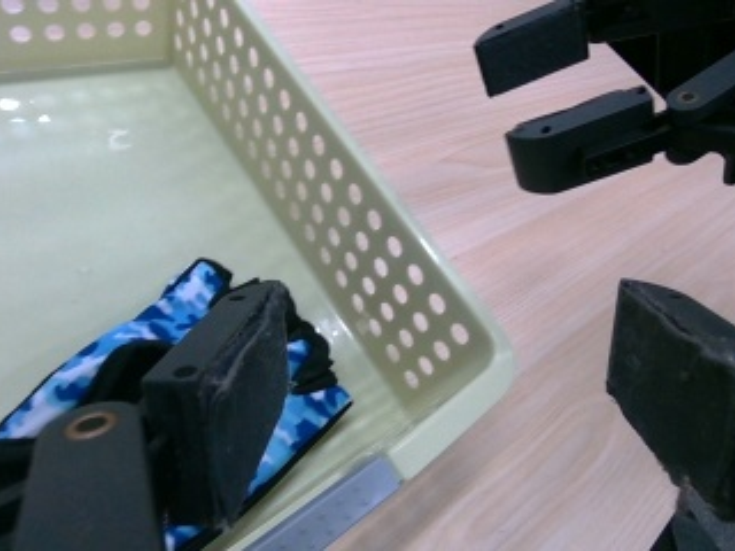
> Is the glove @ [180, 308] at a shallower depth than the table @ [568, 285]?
Yes.
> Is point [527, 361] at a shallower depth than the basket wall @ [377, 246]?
No.
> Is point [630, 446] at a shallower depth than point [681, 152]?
No.
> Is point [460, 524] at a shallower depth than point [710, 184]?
Yes.
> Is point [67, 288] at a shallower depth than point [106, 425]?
No.
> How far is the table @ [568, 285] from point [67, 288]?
About 28.6 cm, straight-line.
